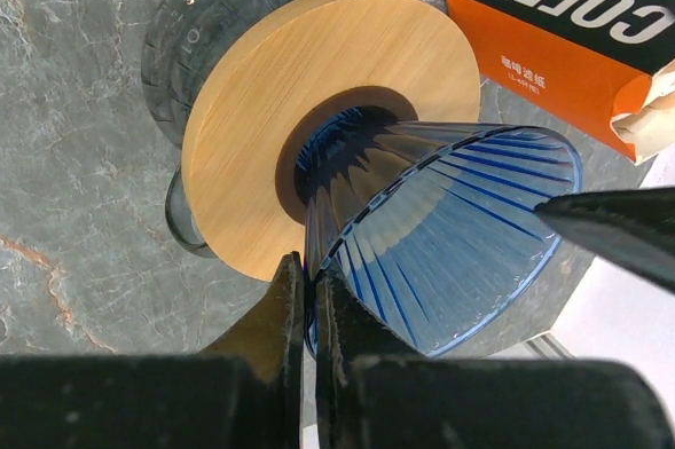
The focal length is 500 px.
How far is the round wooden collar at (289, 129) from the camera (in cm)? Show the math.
Actual size: about 10.5 cm
Edges: (190, 206), (442, 13)
Size in pixels = sqrt((442 - 190)^2 + (206 - 13)^2) = 317 px
Depth = focal length * actual size / size in pixels = 500 * 10.5 / 317 = 16.6 cm
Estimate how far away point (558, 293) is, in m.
0.635
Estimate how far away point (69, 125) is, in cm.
23.6
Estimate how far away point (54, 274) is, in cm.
28.1
